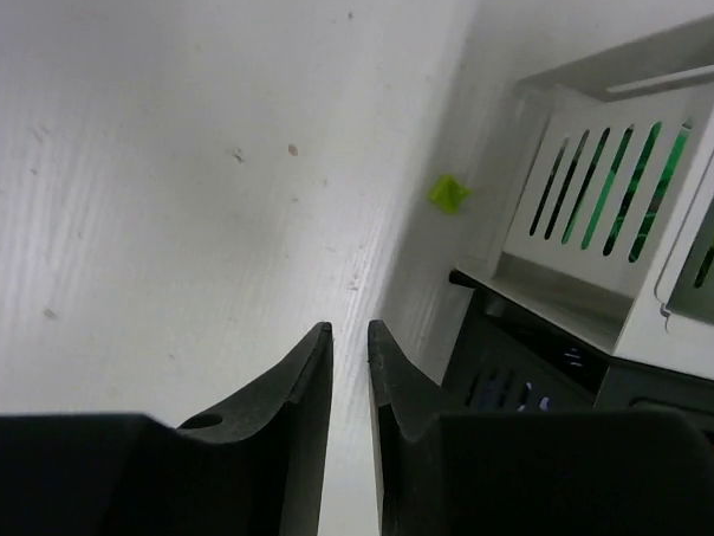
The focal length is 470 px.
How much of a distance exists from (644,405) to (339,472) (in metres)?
0.184

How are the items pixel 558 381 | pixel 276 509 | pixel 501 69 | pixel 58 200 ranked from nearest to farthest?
1. pixel 276 509
2. pixel 558 381
3. pixel 58 200
4. pixel 501 69

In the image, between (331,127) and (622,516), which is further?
(331,127)

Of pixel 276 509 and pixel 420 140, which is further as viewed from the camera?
pixel 420 140

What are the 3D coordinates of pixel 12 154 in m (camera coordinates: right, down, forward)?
(-0.156, -0.051, 0.213)

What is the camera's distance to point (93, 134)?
217mm

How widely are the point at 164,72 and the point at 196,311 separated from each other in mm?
116

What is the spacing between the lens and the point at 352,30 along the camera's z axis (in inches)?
8.96

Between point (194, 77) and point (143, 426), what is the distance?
219 millimetres

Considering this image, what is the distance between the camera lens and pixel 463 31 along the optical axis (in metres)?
0.237

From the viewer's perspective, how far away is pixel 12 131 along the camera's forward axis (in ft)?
0.691

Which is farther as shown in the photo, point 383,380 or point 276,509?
point 383,380

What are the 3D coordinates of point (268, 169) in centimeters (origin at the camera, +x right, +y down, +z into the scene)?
(-4.4, -4.9, 23.4)

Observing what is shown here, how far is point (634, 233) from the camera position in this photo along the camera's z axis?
156 mm

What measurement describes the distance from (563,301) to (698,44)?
0.101 m

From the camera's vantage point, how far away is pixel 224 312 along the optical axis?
0.803 feet

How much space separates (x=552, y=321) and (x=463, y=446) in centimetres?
15.4

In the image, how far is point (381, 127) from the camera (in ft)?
0.786

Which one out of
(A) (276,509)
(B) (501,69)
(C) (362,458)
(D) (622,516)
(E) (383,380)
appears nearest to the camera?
(D) (622,516)

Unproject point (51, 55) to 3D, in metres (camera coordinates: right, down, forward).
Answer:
(-0.135, -0.094, 0.207)

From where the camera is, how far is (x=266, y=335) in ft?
0.826

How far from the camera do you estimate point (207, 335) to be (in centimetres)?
24.6

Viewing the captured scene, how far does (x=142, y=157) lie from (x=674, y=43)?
222 mm
